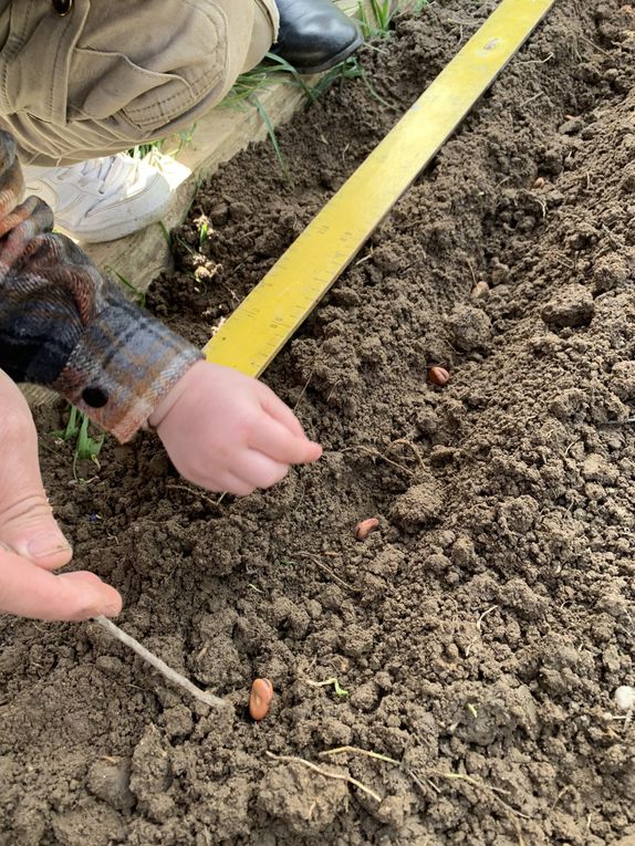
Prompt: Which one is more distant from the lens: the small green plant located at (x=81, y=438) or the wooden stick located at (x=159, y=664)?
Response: The small green plant

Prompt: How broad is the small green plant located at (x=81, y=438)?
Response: 3.1 centimeters

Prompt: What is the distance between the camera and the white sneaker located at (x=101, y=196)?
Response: 79.1 centimeters

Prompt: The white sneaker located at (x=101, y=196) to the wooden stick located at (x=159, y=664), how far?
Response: 36.4 centimeters

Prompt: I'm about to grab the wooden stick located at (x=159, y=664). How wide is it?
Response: 0.5 centimeters

